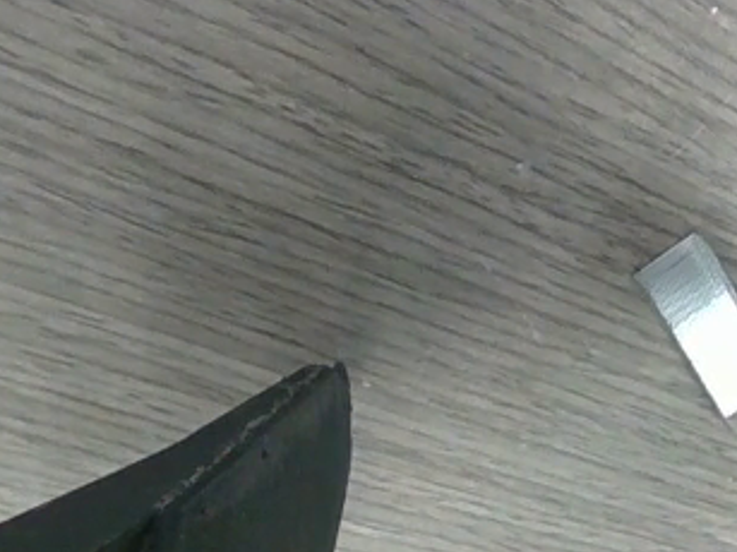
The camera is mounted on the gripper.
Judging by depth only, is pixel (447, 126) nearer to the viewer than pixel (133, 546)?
no

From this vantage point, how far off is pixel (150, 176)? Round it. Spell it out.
fourteen centimetres

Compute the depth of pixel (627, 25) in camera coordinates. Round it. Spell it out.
fourteen centimetres

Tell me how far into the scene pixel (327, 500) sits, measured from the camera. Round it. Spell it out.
fourteen centimetres

